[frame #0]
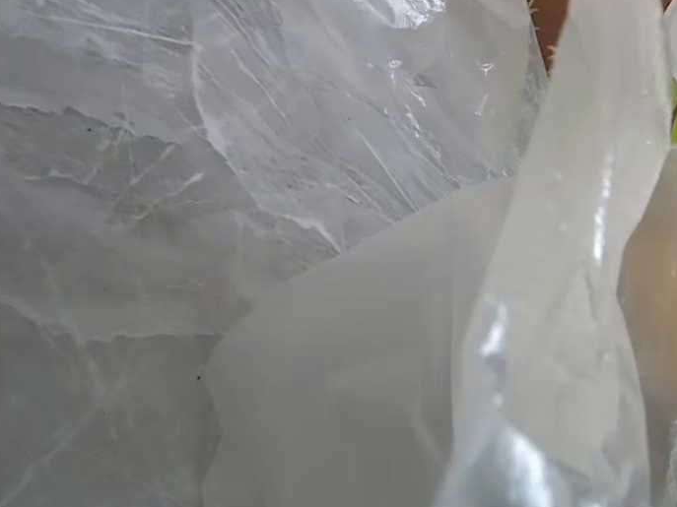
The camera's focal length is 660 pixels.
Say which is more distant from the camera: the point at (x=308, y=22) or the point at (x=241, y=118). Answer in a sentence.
The farther one is the point at (x=308, y=22).
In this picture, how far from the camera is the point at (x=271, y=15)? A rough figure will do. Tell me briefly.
About 0.38 m from the camera.
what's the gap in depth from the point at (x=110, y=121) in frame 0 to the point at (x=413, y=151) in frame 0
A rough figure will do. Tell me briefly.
by 0.16 m
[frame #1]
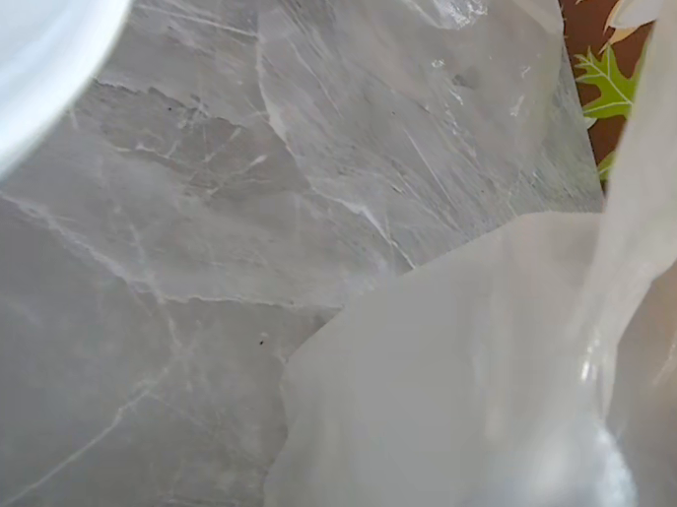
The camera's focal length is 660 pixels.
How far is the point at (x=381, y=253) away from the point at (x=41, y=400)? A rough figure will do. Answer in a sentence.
They're about 0.18 m apart.
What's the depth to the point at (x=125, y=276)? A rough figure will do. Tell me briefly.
Close to 0.26 m.
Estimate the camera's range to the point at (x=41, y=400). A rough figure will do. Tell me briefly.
Close to 0.24 m.
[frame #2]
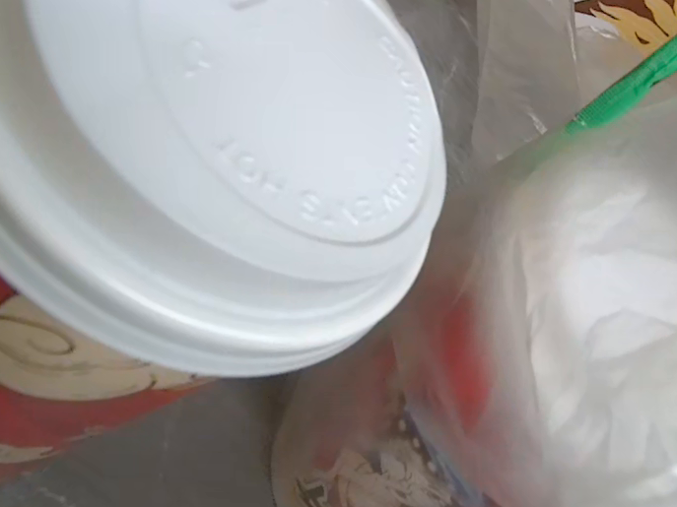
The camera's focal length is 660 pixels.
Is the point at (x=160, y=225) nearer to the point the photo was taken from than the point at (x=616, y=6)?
Yes.
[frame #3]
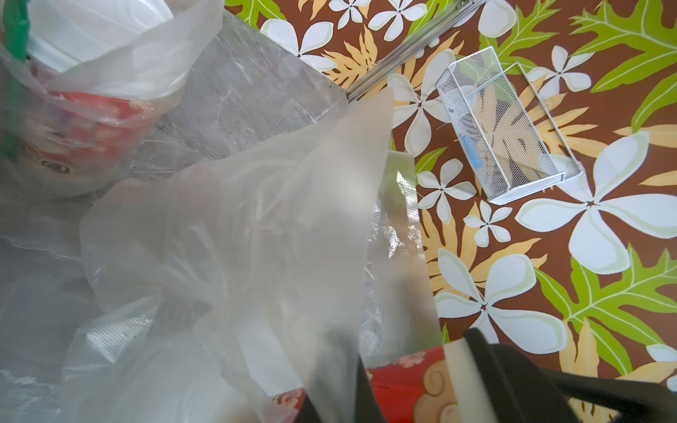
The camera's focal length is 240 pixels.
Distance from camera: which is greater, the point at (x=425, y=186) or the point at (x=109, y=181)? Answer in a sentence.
The point at (x=425, y=186) sits farther back.
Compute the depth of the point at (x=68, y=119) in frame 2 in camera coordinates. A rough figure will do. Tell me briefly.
Roughly 0.08 m from the viewpoint.
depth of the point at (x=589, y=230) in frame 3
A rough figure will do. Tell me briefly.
Approximately 0.44 m.
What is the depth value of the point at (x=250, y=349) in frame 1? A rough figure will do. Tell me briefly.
About 0.29 m.
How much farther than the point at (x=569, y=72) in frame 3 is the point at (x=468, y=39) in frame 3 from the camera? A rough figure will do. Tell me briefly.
About 0.12 m further away.
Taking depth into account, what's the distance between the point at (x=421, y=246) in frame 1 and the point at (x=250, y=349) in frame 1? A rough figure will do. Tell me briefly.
Approximately 0.14 m.
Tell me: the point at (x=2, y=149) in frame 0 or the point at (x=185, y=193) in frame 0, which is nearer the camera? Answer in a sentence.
The point at (x=2, y=149) in frame 0 is the nearer one.
